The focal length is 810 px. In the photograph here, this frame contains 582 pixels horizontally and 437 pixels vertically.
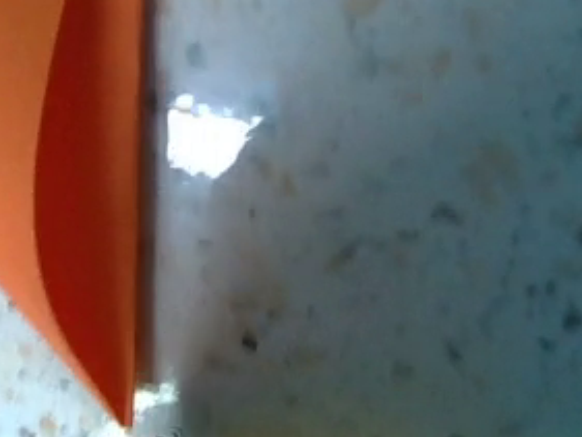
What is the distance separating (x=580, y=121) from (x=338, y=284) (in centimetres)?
2.6

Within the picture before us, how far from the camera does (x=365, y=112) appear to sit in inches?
2.74

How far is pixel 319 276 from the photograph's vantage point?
79mm

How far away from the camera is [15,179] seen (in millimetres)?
80

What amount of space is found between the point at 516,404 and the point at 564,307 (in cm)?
1.2

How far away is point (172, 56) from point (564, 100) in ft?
0.106

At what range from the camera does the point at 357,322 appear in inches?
3.16

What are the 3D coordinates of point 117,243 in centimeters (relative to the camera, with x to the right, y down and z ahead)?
(-1.8, 0.3, 8.2)

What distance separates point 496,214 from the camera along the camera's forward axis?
70 millimetres

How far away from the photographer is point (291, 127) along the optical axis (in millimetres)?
72

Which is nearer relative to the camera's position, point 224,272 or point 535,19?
point 535,19

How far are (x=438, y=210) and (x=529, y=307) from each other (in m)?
0.012

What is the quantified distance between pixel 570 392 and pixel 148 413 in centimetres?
4.7

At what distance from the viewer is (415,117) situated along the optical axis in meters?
0.068

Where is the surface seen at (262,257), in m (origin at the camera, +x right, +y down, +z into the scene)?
(-0.003, 0.004, 0.080)

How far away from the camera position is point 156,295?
0.087m

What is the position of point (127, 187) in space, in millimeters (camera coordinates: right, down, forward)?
(-16, -3, 79)

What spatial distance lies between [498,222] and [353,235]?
0.013 metres

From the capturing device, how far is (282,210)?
0.077 metres

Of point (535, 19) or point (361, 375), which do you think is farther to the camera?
point (361, 375)

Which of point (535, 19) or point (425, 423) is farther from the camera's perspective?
point (425, 423)
